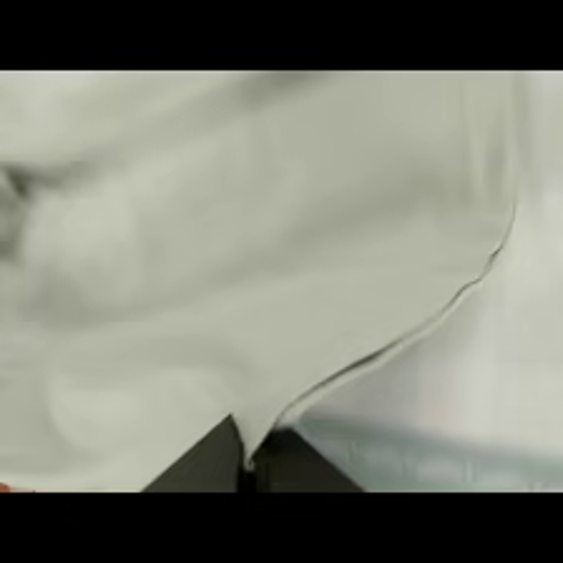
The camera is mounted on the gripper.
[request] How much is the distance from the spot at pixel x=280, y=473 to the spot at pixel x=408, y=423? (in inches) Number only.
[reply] 9.0
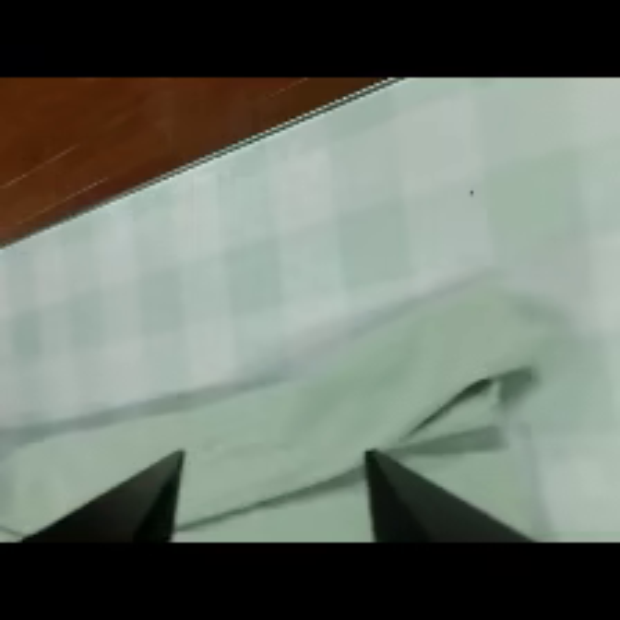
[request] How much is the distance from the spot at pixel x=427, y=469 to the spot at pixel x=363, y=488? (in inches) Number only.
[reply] 1.4
